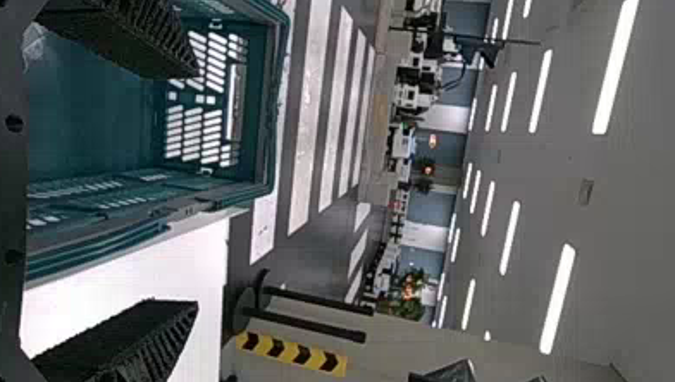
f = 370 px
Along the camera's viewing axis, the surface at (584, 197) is 366 cm out.
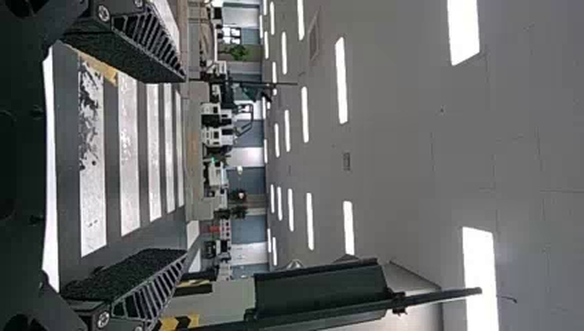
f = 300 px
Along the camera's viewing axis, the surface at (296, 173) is 798 cm out.
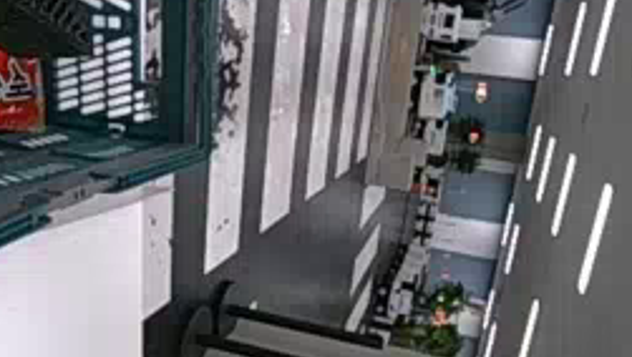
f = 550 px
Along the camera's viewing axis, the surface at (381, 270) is 1021 cm out.
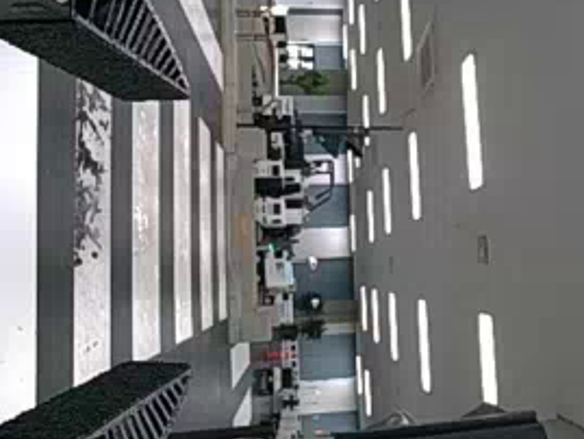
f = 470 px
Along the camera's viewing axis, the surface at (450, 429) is 151 cm out.
